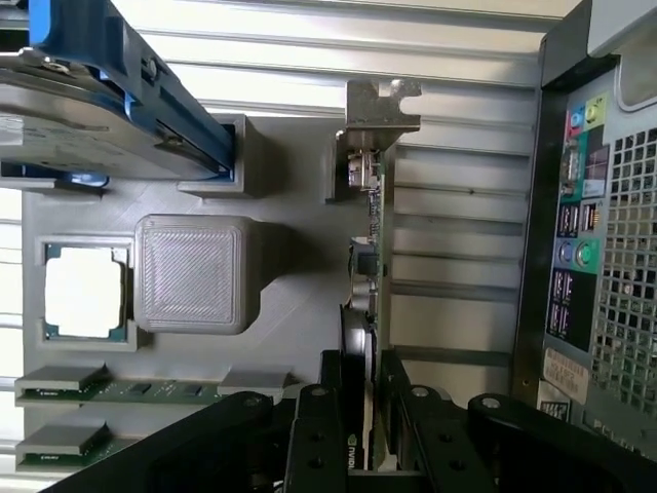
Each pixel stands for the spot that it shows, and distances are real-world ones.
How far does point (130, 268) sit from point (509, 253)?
8.83 inches

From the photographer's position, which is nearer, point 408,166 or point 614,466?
point 614,466

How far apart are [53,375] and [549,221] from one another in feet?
0.950

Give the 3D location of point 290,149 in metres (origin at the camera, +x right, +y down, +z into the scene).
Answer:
(-0.022, -0.059, 0.236)

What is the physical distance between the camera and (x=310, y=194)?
23.7 cm

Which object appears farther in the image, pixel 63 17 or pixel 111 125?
pixel 111 125

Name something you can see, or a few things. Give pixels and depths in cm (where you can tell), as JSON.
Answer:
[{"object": "grey fixture", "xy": [298, 307], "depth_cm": 24.0}, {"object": "hard drive", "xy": [92, 114], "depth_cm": 11.1}, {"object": "gpu", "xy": [372, 221]}, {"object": "grey holder", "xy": [292, 196], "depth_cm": 23.7}, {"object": "processor chip", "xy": [84, 290], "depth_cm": 22.6}]

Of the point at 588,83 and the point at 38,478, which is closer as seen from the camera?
the point at 588,83

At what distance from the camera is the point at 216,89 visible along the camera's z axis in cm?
24.0

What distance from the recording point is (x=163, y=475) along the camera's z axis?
78 mm

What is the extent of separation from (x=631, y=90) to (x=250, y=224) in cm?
17.6

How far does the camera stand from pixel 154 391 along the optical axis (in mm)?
230

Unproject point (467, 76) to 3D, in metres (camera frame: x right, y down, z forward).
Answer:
(0.082, -0.103, 0.237)

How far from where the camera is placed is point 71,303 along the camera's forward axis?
0.743 ft

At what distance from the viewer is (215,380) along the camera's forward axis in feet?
0.796

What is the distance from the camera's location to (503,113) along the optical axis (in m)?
0.237

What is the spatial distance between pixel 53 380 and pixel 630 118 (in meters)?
0.309

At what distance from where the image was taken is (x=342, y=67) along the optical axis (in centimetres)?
23.8
